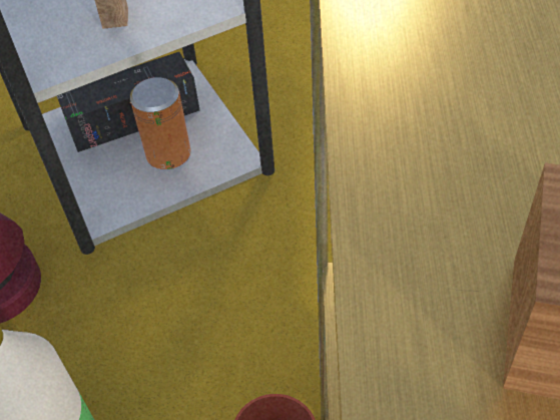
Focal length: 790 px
Which is farther away in this picture, the can seen at (160, 122) or the block seen at (111, 3)?
[A] the block
[B] the can
B
the camera and the spot at (314, 80) less than 80 cm apart?
[A] Yes
[B] No
A
need distance the block seen at (111, 3) to the can seen at (160, 122)
[A] 20.1 cm
[B] 14.2 cm
[C] 10.1 cm
[D] 28.5 cm
A
distance from camera to the bottle seen at (35, 414)?
[A] 21.8 cm
[B] 117.3 cm
[C] 66.9 cm
[D] 38.2 cm
C
The spot at (94, 91) or the spot at (213, 339): which one is nearer the camera?
[A] the spot at (213, 339)
[B] the spot at (94, 91)
A
